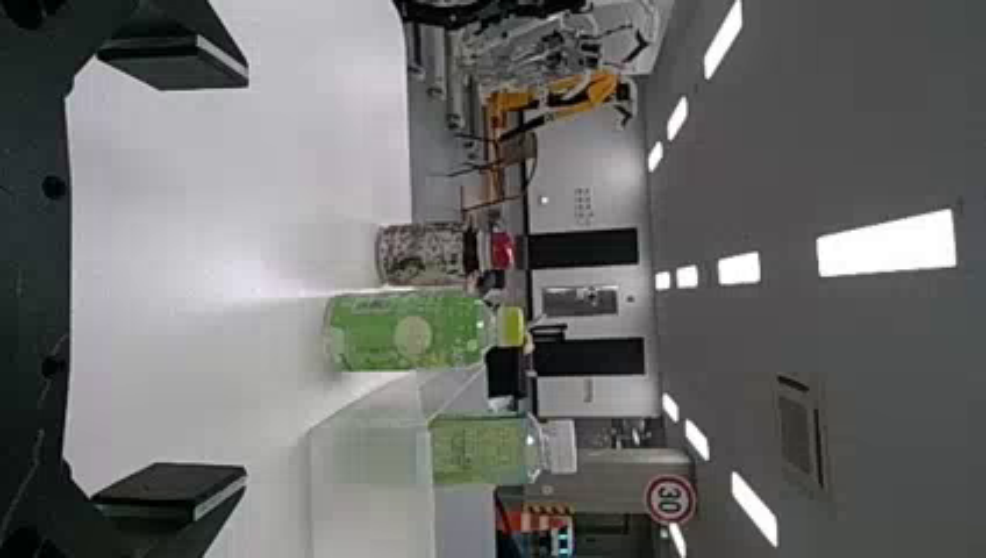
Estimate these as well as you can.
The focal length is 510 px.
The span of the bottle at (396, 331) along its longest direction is 15cm.
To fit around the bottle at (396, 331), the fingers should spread 6cm.
